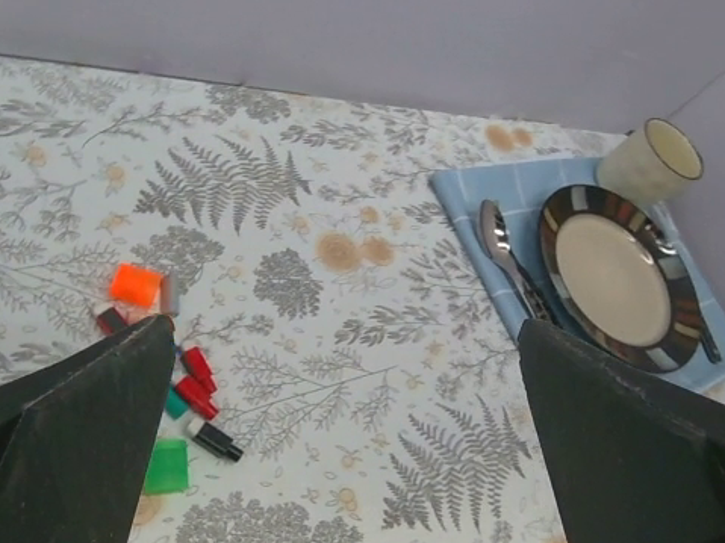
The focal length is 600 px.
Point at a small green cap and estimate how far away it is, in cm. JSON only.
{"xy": [167, 477], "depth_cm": 36.4}
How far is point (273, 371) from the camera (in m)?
0.442
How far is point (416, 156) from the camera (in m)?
0.622
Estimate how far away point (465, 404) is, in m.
0.500
